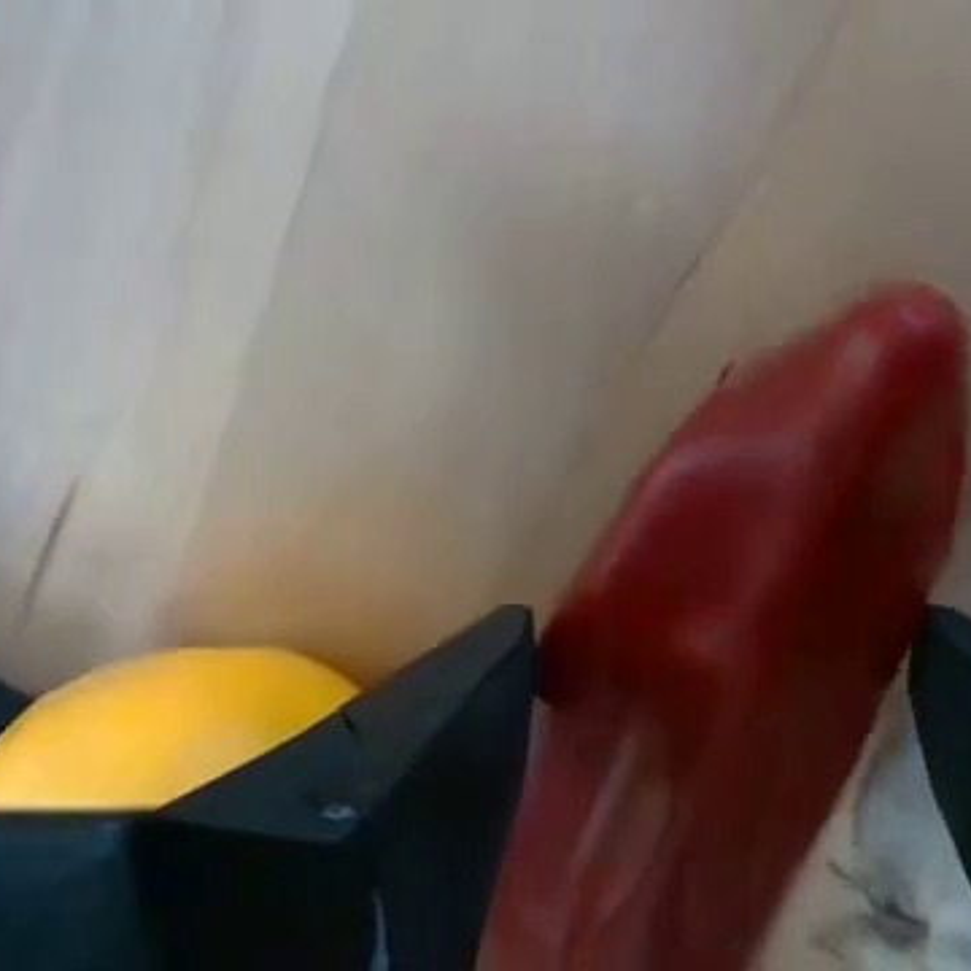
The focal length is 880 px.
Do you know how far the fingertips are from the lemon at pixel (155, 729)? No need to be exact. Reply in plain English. roughly 76 millimeters
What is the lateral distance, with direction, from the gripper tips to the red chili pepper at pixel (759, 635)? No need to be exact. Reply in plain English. Something like 5 millimeters right.
